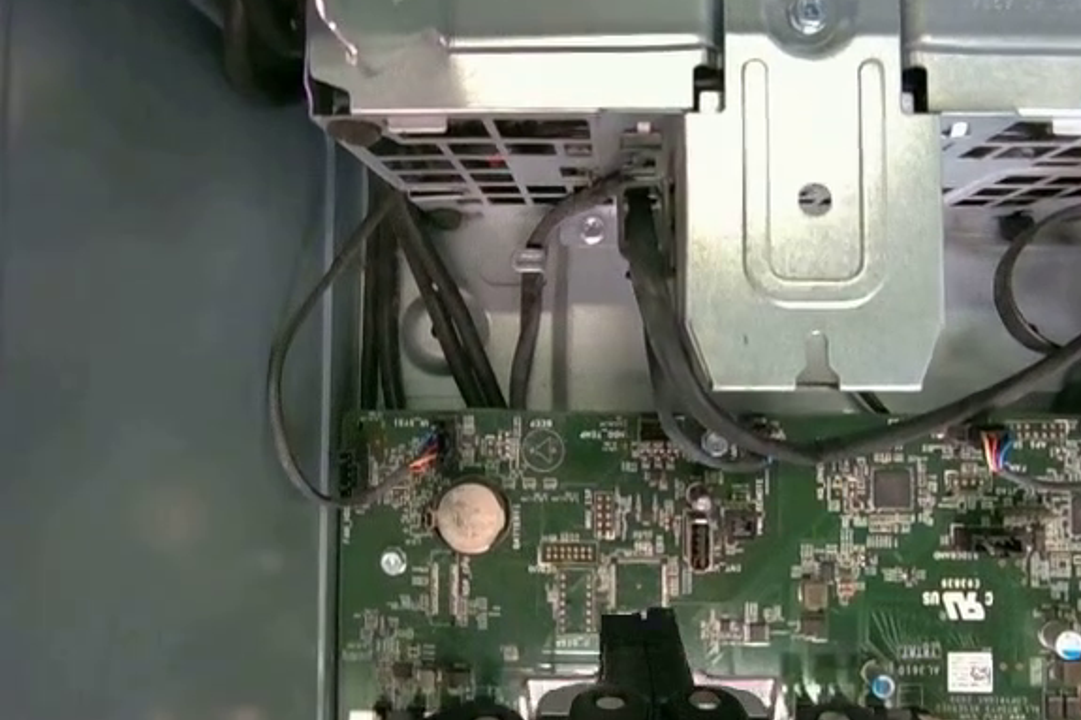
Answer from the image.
| breadth of the coin battery | 2.1 centimetres |
| spatial distance the metal drive cage at (809, 160) to the coin battery at (472, 516) | 13.5 centimetres |
